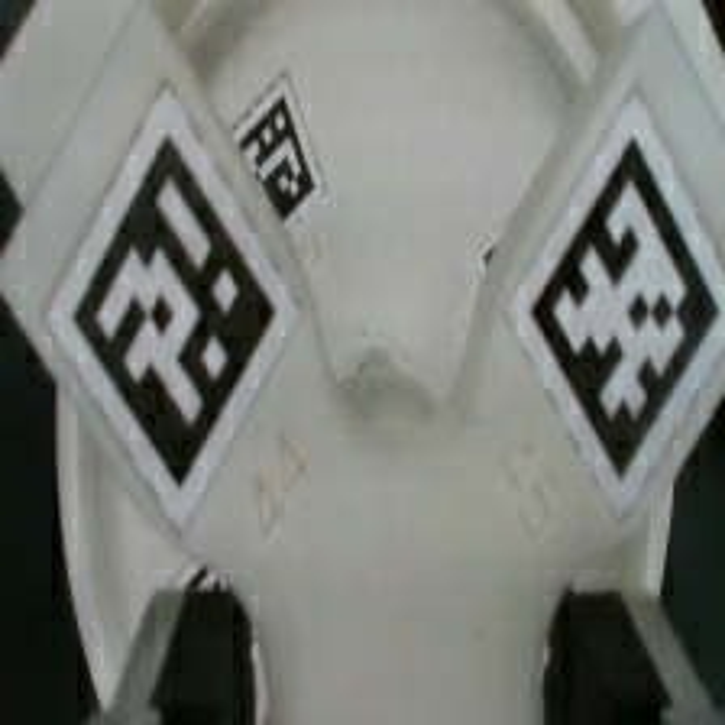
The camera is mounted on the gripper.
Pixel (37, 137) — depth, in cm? ~13.6 cm
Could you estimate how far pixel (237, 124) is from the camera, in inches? ~6.9 in
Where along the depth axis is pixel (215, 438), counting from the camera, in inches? ~2.4 in
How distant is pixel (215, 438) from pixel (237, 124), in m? ~0.127 m
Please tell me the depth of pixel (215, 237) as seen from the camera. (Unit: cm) ~6.0 cm
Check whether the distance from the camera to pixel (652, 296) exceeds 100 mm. No
